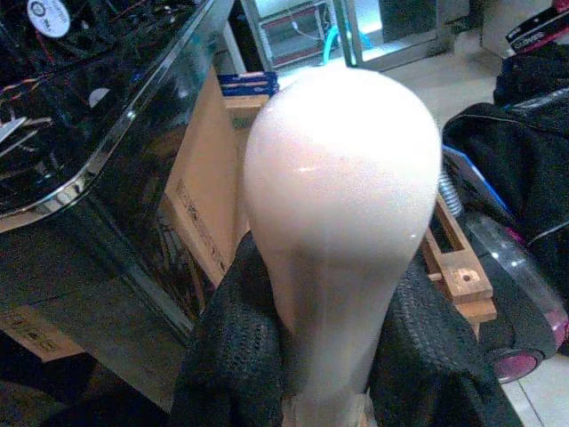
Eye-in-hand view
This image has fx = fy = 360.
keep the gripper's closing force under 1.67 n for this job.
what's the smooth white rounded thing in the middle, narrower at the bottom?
looks like a light bulb
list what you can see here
a white bulb between dark gripper fingers, some light brown wooden pieces, a shiny black surface, dark fabric and a pale floor.
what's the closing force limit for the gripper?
1.67 n
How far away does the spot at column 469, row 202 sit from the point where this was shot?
60.1 centimetres
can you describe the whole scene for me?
a white bulb-shaped object is up close in the middle, with dark textured gripper fingers on either side of its lower part. behind it there are light brown wooden pieces, with a glossy black surface on the left and dark fabric on the right. a pale floor shows in the background.
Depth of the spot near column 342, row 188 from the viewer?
5.4 centimetres
